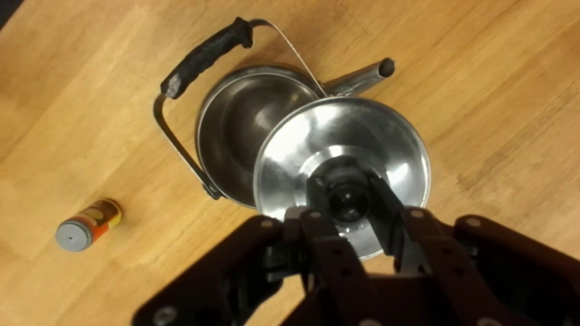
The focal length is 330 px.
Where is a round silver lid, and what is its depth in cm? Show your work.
Pixel: (349, 128)
Edge pixels: (256, 163), (424, 147)
Apparent size = sqrt((424 - 256)^2 + (163 - 147)^2) = 169 px
Actual size ≈ 8.9 cm
Depth = focal length * actual size / apparent size = 330 * 8.9 / 169 = 17.4 cm
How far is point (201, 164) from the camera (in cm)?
23.4
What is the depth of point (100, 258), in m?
0.331
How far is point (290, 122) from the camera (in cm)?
17.4
